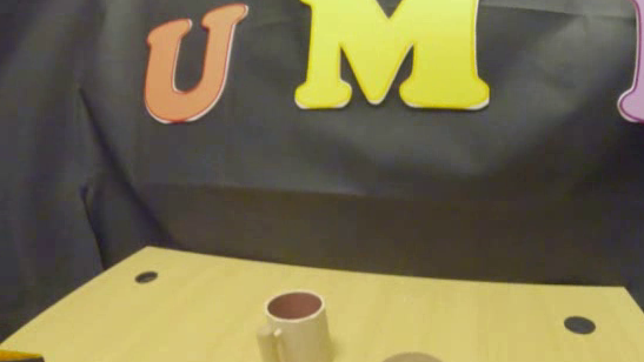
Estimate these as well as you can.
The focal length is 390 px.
the point at <252, 76>/the point at <376, 343> farther from lens: the point at <252, 76>
the point at <486, 295>/the point at <153, 112> farther from lens: the point at <153, 112>
the point at <191, 29>/the point at <491, 219> farther from lens: the point at <191, 29>
depth at the point at <611, 332>: 40.1 centimetres
d(the point at <153, 112>, the point at <191, 29>): 24.4 centimetres
